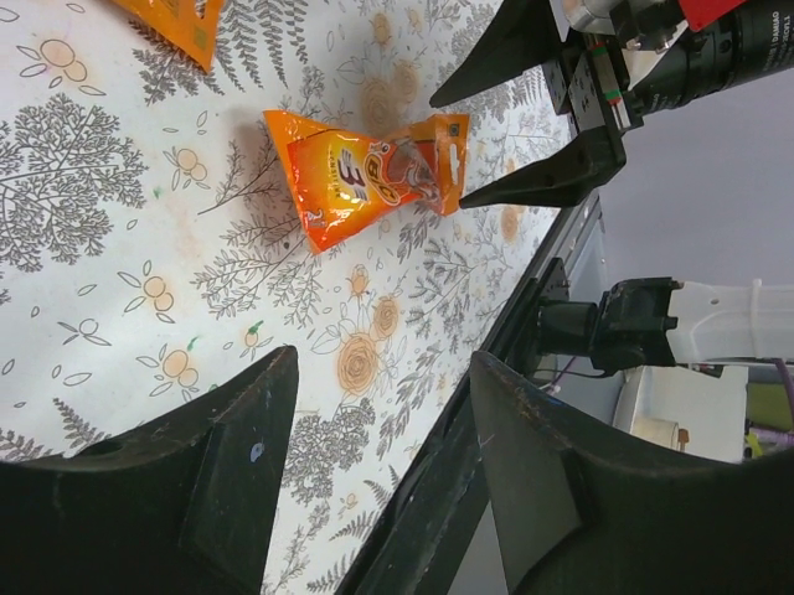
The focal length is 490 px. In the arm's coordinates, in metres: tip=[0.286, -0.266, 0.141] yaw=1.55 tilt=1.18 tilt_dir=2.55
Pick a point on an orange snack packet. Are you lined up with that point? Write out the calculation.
Orange snack packet: pixel (349, 179)
Going straight down, the gripper lands at: (173, 342)
Gap right in the image: about 0.073 m
Gap up in the image: about 0.085 m
Image right, in the arm's axes = (cos(yaw), sin(yaw)) = (cos(1.55), sin(1.55)) = (0.021, 1.000)
Image up, in the arm's axes = (-sin(yaw), cos(yaw)) = (-1.000, 0.021)
Move = gap right * image right + gap up * image up = 0.073 * (0.021, 1.000) + 0.085 * (-1.000, 0.021) = (-0.083, 0.075) m
Target = tip + move = (0.286, -0.266) + (-0.083, 0.075) = (0.203, -0.191) m
Length of the move = sqrt((-0.083)^2 + 0.075^2) = 0.112 m
Lined up (within 0.02 m)? 0.112 >= 0.02, so no
